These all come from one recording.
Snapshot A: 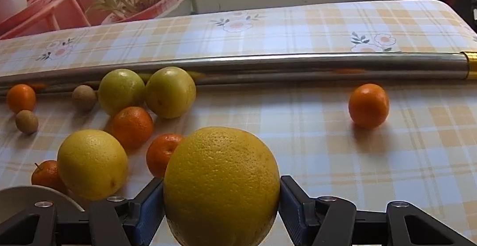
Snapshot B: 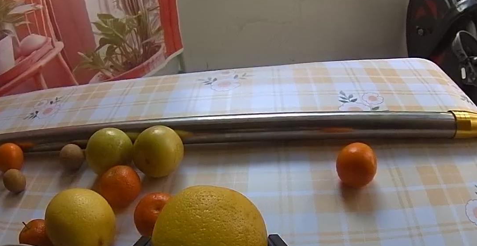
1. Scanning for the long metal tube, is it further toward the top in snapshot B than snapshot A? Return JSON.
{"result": "no"}
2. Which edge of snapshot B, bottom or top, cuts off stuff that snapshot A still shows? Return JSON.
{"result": "bottom"}
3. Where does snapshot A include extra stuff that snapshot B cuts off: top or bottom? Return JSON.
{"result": "bottom"}
